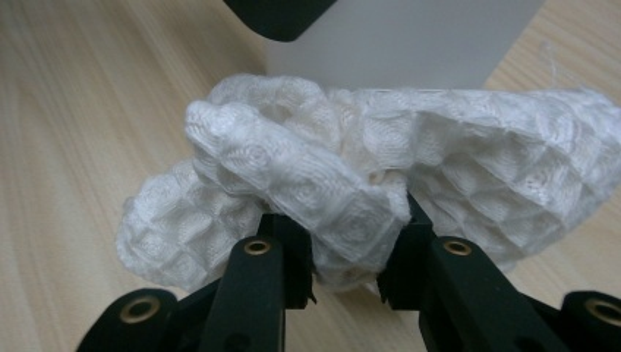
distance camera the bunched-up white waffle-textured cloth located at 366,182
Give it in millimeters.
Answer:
Approximately 70 millimeters.
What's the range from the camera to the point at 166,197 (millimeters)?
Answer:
Approximately 91 millimeters.
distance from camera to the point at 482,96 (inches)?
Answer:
Approximately 3.1 inches.
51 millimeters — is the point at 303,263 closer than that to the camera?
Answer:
No.
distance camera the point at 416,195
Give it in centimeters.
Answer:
Approximately 9.2 centimeters.
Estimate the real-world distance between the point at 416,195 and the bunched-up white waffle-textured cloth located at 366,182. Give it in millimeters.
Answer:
Approximately 29 millimeters.
